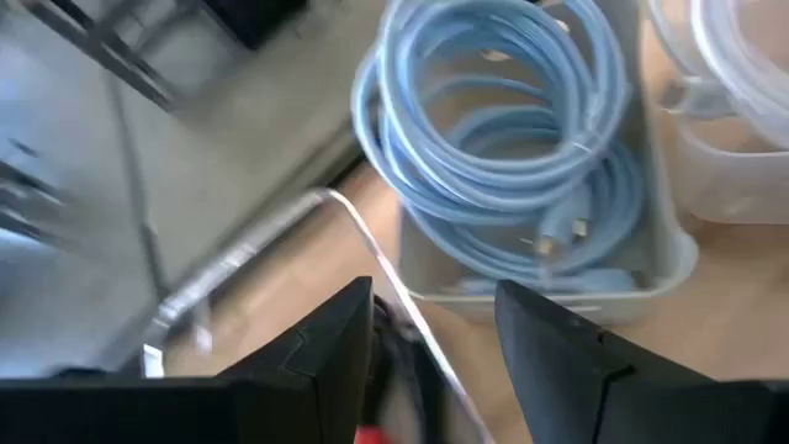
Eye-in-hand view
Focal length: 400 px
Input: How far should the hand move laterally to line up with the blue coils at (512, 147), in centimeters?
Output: 6.9 cm to the right
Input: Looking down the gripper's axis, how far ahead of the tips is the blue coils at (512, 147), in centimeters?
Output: around 18.3 cm
